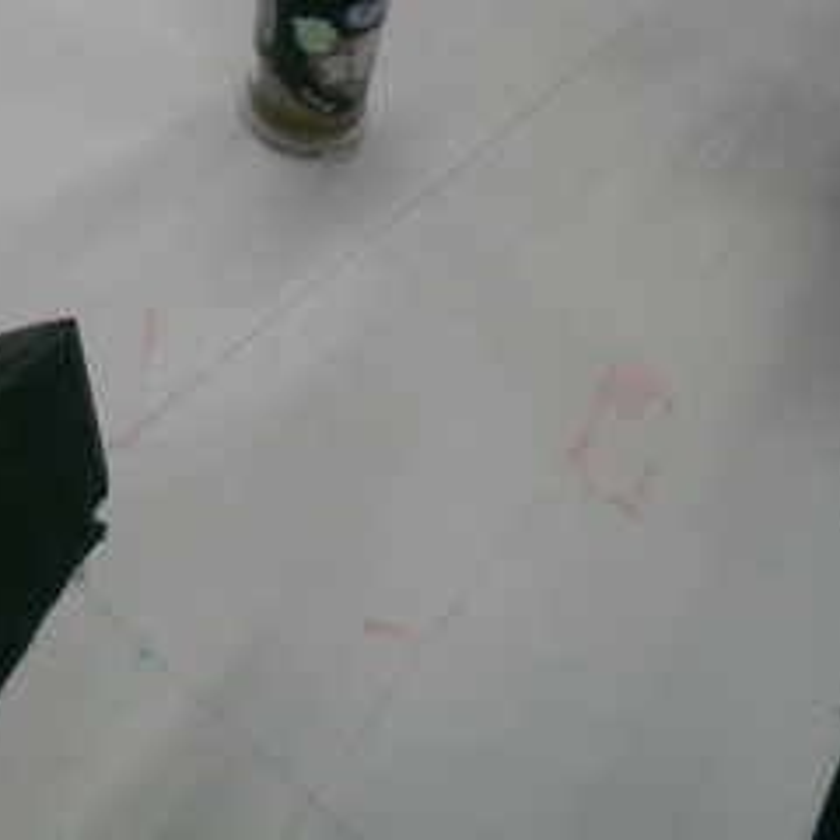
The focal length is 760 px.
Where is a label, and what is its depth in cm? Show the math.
Pixel: (316, 33)
Opposite edges: (264, 57), (372, 57)
Span in the image = 372 - 264 = 108 px
Actual span ≈ 3.2 cm
Distance = focal length * actual span / span in the image = 760 * 3.2 / 108 = 22.5 cm
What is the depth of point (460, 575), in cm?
19.9
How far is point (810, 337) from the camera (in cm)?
27.8
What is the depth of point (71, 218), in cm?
21.7
